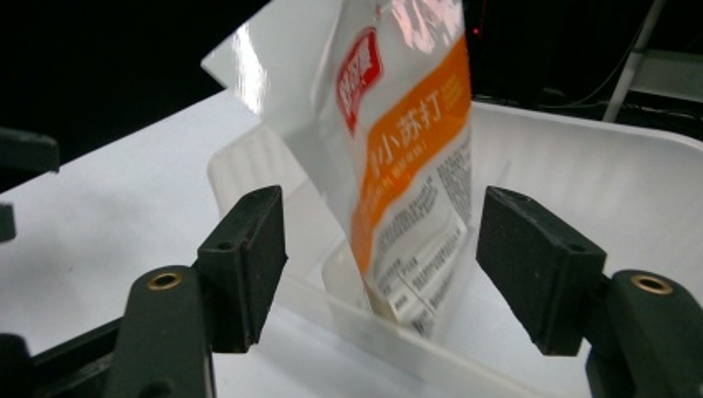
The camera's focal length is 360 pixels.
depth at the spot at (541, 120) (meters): 0.212
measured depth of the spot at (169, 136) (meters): 0.430
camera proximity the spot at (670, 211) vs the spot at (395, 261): spot at (395, 261)
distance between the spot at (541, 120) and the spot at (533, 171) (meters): 0.033
